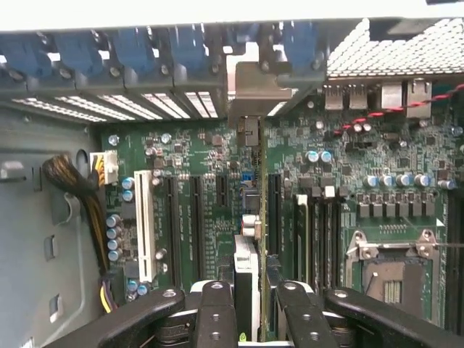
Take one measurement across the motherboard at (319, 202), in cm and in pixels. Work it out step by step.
Real size: about 27.2 cm
Edge pixels: (109, 186), (446, 213)
Apparent size = sqrt((446 - 109)^2 + (213 - 186)^2) = 338 px
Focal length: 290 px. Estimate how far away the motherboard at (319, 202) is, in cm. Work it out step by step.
Distance = focal length * real size / apparent size = 290 * 27.2 / 338 = 23.3 cm
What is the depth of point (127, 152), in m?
0.226
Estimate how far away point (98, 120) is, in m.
0.206
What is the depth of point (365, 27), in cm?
11.4
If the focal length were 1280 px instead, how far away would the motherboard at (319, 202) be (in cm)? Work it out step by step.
Distance = focal length * real size / apparent size = 1280 * 27.2 / 338 = 103.0 cm
